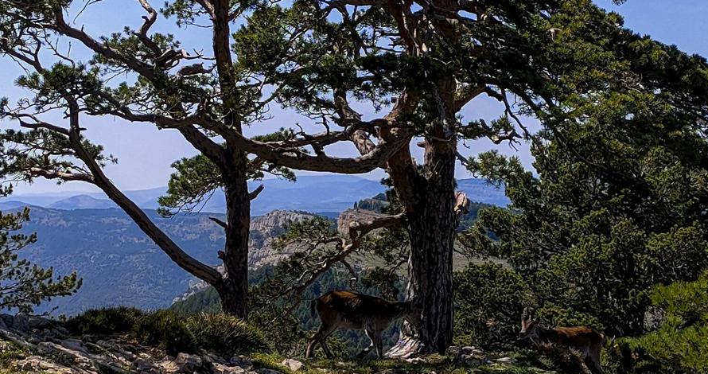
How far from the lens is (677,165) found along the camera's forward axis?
31.7 meters

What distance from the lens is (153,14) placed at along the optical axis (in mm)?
22416

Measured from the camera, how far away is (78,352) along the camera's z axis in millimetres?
15821

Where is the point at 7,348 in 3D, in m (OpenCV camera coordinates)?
(-6.00, 2.83, 14.44)

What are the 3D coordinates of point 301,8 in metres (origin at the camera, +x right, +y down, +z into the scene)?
(-1.10, -3.87, 18.45)

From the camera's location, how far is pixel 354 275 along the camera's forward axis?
2827cm

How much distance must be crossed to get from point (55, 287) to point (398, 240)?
458 inches

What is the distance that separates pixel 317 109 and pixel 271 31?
2.09m

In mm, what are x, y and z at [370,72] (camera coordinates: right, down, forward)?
(360, -2270, 16686)

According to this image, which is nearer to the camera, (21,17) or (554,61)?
(554,61)

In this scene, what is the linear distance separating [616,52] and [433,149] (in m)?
5.50

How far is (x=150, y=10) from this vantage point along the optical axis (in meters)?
22.4

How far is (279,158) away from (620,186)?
62.0 feet

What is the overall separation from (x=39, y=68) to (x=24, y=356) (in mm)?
7680

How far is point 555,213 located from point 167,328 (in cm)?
2218

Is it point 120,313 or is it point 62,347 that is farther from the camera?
point 120,313

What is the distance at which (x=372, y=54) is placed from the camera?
1684cm

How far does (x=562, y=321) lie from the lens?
33317 mm

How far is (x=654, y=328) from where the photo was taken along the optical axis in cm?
3084

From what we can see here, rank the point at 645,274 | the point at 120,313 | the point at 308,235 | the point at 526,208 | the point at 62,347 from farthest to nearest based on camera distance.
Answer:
the point at 526,208 → the point at 645,274 → the point at 308,235 → the point at 120,313 → the point at 62,347

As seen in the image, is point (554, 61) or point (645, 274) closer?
point (554, 61)

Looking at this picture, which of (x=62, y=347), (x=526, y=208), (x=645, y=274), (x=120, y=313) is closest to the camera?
(x=62, y=347)

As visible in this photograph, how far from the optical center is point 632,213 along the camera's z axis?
3360 centimetres
